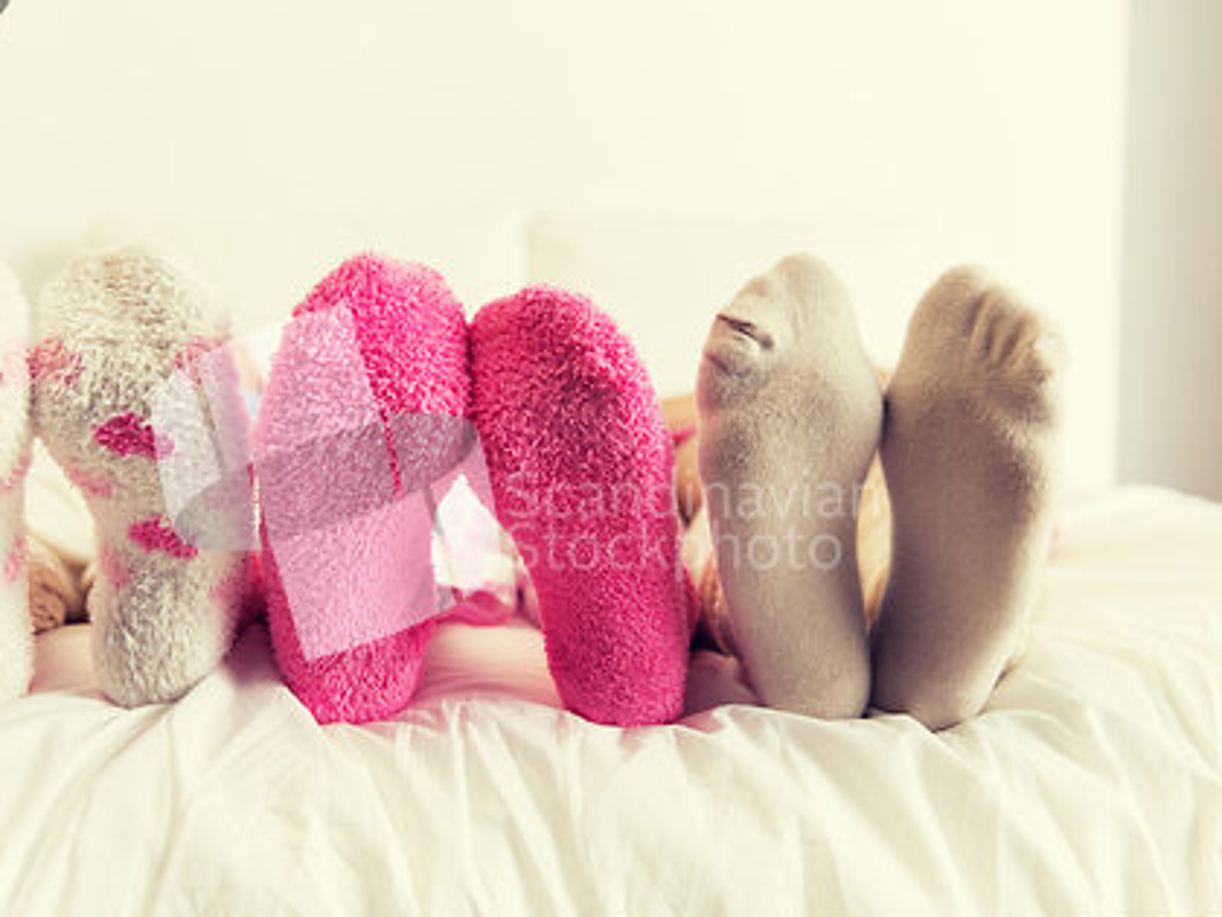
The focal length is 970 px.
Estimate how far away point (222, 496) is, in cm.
50.4
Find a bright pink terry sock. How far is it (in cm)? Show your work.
Pixel: (359, 481)
Edges: (336, 720), (382, 260)
Span in the image = √((382 - 336)² + (720 - 260)²) = 462 px
Real span ≈ 23.7 cm
Depth = focal length · real span / span in the image = 970 · 23.7 / 462 = 49.8 cm
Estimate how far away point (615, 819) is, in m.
0.44
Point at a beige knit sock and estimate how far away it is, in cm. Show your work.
Pixel: (964, 496)
Edges: (941, 723), (987, 275)
Span in the image = √((987 - 941)² + (723 - 275)²) = 450 px
Real span ≈ 23.8 cm
Depth = focal length · real span / span in the image = 970 · 23.8 / 450 = 51.3 cm
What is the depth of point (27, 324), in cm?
50.3
